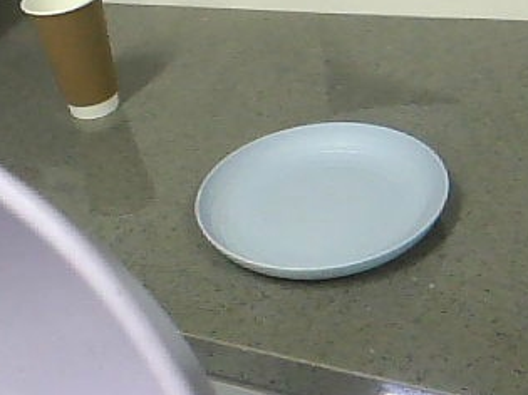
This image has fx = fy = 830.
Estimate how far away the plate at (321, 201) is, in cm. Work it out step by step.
Real span ≈ 22.2 cm
Endpoints: (195, 201), (446, 201)
Span in pixels = 446 - 195 = 251 px
Depth = focal length × real span / span in pixels = 830 × 22.2 / 251 = 73.4 cm
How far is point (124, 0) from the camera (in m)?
1.221
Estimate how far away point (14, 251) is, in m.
0.135
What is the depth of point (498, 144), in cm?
80.1
